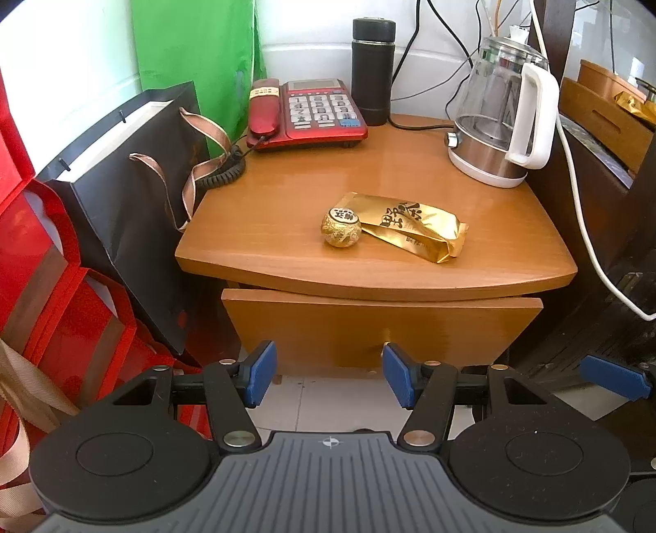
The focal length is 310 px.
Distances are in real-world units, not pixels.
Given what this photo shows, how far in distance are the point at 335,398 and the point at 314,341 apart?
1.149ft

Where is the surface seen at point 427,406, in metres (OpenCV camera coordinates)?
(0.026, 0.035, 0.072)

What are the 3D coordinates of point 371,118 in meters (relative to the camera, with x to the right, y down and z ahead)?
(0.072, -0.269, 0.474)

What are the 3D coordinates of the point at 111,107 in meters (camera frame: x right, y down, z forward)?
(-0.443, -0.341, 0.430)

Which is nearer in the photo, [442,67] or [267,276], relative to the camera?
[267,276]

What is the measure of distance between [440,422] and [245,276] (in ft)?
0.829

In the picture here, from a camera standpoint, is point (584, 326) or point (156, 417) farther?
point (584, 326)

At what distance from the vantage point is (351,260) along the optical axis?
283 millimetres

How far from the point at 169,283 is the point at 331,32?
1.695 ft

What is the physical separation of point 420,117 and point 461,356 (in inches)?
17.40

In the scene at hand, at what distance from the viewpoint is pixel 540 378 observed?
0.469 meters

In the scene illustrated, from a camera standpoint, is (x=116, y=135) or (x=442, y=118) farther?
(x=442, y=118)

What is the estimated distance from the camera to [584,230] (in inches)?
10.12

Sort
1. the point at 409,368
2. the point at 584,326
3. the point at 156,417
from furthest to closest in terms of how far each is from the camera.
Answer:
the point at 584,326 > the point at 409,368 > the point at 156,417

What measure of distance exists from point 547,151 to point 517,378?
315 mm

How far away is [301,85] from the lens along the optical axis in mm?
473

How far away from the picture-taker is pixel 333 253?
288 mm

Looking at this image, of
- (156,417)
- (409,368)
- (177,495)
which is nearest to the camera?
(177,495)

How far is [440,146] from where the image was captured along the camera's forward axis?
44.3 cm

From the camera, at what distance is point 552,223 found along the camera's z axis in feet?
1.073

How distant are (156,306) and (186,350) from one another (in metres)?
0.138

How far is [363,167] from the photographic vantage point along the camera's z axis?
389 mm

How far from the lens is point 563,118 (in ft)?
1.015
